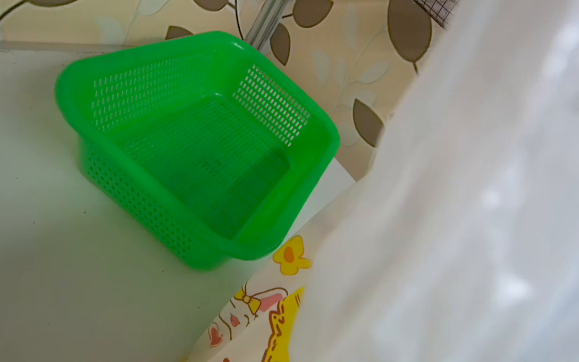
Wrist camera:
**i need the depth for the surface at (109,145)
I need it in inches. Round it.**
Approximately 13 in.

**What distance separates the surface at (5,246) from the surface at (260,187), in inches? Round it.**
Approximately 12 in.

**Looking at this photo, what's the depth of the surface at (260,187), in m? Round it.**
Approximately 0.54 m.

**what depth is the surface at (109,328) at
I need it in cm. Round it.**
Approximately 31 cm.

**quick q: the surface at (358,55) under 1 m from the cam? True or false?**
True.

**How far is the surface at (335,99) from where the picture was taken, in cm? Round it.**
Approximately 79 cm.

